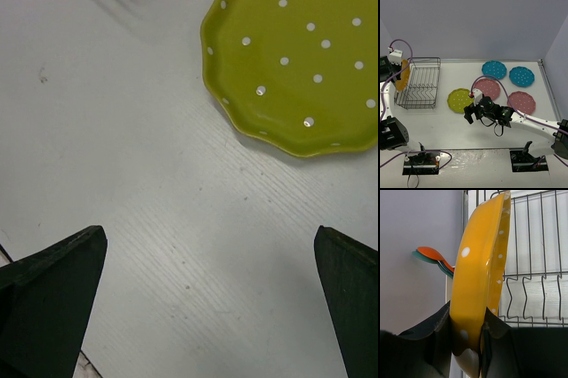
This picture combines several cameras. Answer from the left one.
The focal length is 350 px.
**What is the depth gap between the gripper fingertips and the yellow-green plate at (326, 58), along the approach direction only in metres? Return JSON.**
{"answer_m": 0.187}

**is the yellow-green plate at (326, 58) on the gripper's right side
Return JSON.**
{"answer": true}

